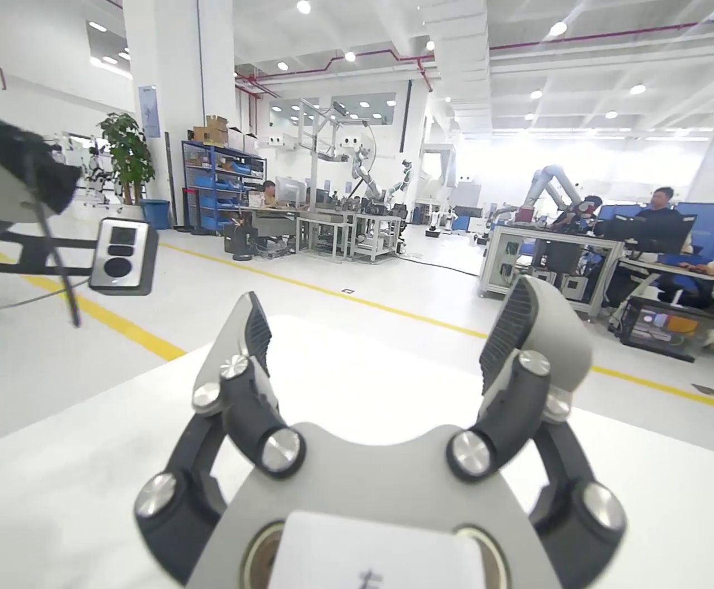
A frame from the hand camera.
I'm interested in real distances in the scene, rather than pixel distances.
How far is point [286, 27] from point [129, 191]?
=> Somewhere around 4.30 m.
How far is point [660, 290] from point [468, 338]?
=> Somewhere around 2.05 m.
How far is point [112, 259] from point [83, 142]?
=> Somewhere around 7.45 m.
Tell me how far into the scene point [468, 338] sits, measured from the camera.
=> Approximately 2.14 m.
whats closer to the camera point [129, 191] or point [286, 27]
=> Point [129, 191] is closest.
Point [112, 259] is it farther from camera than point [660, 290]?
=> no
Depth of point [551, 199] from the viewer?
=> It's roughly 3.38 m from the lens.
